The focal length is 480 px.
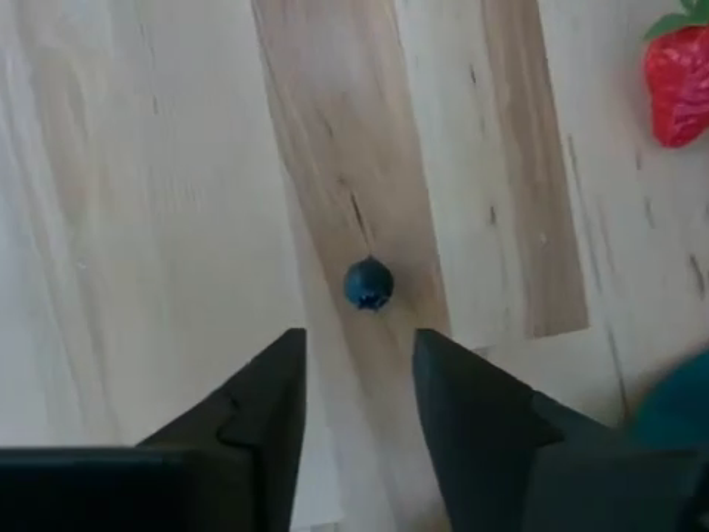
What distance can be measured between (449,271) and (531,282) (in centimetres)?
2.6

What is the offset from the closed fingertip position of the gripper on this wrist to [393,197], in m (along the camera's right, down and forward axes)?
(0.009, -0.042, 0.042)

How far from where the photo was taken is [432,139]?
15.1 cm

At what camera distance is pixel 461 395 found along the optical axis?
7.8 centimetres

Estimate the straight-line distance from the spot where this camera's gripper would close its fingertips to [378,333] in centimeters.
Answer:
4.3

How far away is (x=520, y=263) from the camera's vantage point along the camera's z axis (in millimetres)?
155

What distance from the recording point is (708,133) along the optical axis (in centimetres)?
15.6

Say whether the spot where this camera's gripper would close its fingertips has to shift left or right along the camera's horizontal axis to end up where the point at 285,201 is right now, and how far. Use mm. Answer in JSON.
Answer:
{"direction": "left", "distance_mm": 25}

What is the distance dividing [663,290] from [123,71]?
0.18 m

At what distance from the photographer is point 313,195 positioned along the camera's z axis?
15.0cm

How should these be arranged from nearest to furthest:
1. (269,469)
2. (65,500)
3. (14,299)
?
(65,500)
(269,469)
(14,299)

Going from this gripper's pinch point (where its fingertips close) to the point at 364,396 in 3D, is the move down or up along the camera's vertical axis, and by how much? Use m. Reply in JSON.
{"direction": "down", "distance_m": 0.022}

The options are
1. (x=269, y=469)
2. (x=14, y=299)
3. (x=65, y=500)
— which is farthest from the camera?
(x=14, y=299)

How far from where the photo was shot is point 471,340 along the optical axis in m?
0.15

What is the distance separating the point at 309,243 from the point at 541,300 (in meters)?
0.08

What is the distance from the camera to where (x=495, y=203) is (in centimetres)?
15.3

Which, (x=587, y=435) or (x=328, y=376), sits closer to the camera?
(x=587, y=435)

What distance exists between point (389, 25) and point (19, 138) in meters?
0.12

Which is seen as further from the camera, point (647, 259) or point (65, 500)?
point (647, 259)

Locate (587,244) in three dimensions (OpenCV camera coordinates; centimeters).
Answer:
(7.3, -0.7, 15.6)

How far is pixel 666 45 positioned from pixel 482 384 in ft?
0.40

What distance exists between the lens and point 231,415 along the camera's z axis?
2.49 inches

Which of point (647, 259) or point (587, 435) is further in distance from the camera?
point (647, 259)

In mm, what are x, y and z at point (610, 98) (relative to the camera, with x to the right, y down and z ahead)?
(80, -52, 154)

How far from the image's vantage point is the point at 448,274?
15.3 centimetres

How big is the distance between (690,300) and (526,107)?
8.1 cm

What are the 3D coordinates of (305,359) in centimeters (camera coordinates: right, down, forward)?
(-1.0, 1.8, 9.1)
